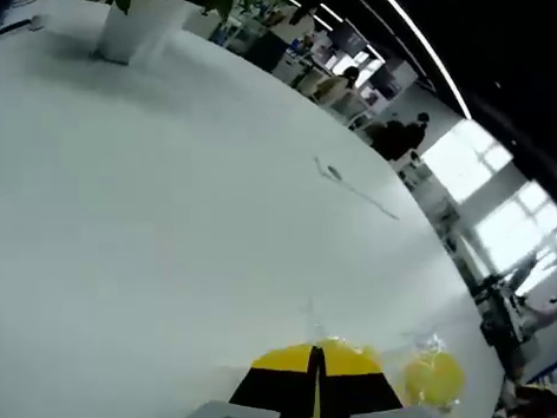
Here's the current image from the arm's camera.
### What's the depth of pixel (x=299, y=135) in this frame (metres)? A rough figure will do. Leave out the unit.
0.52

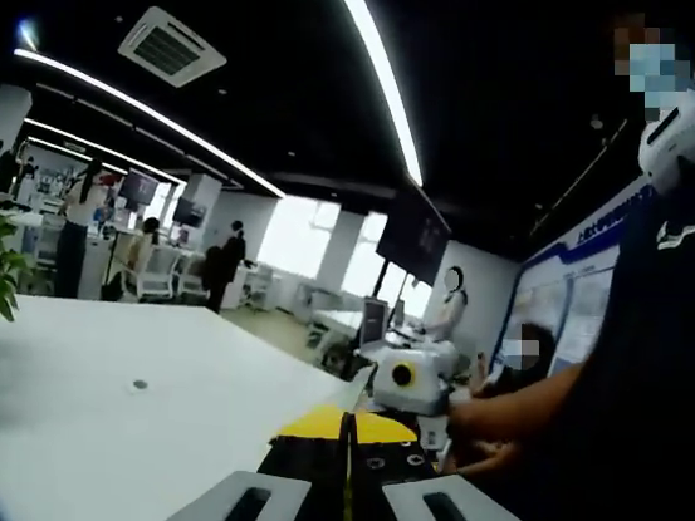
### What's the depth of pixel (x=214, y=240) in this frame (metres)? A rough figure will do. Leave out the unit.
5.48

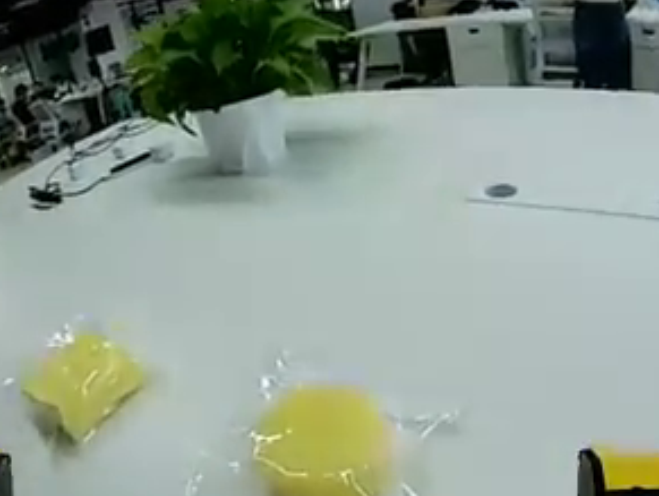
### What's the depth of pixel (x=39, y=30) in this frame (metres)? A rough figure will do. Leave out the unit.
4.92

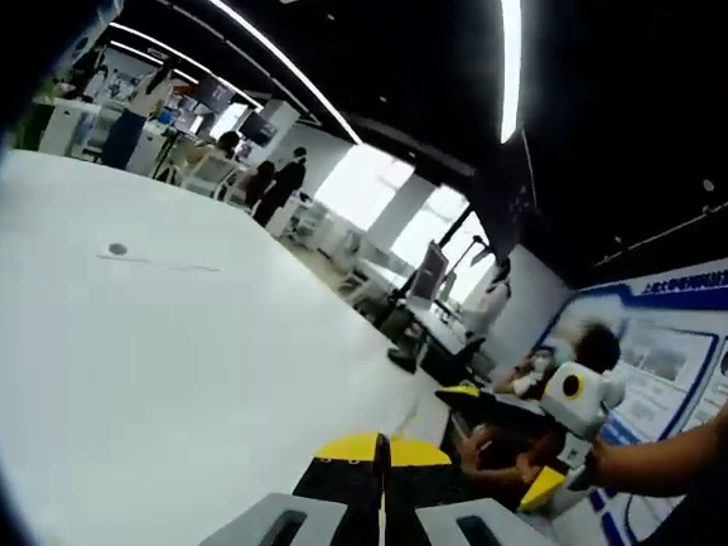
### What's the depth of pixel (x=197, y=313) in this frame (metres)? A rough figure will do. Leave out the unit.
0.35

